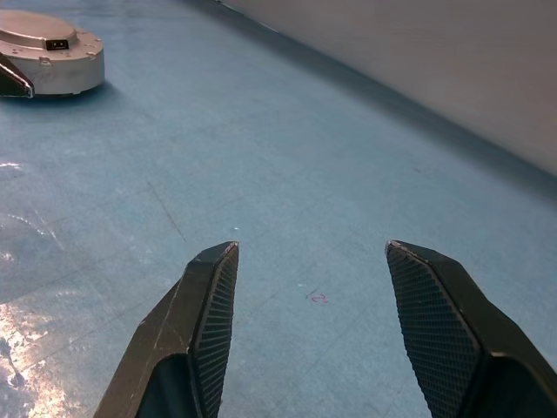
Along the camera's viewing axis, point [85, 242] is 224 millimetres out.
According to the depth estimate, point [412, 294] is 89 millimetres from the camera.
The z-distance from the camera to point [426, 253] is 85 millimetres.
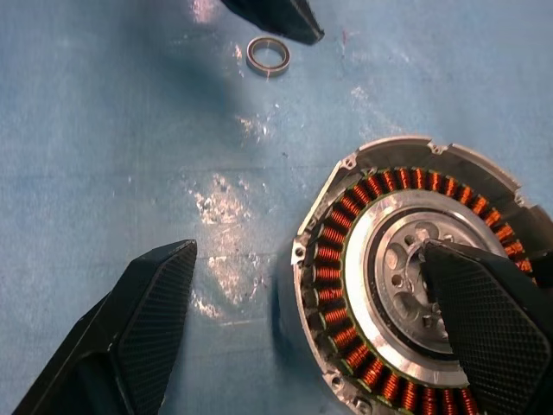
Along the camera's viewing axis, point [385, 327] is 101 millimetres out.
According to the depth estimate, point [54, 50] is 143 millimetres from the camera.
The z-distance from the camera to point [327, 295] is 104 millimetres.
